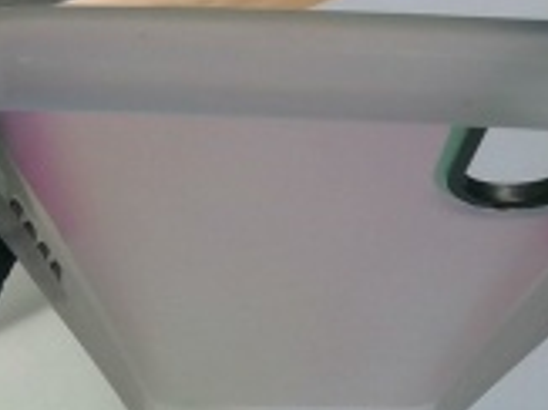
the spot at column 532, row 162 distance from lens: 38.4 centimetres
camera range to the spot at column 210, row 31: 6.1 centimetres
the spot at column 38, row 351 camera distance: 30.7 centimetres
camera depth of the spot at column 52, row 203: 8.4 centimetres
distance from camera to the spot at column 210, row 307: 10.9 centimetres
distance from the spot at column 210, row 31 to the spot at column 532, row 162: 35.2 centimetres
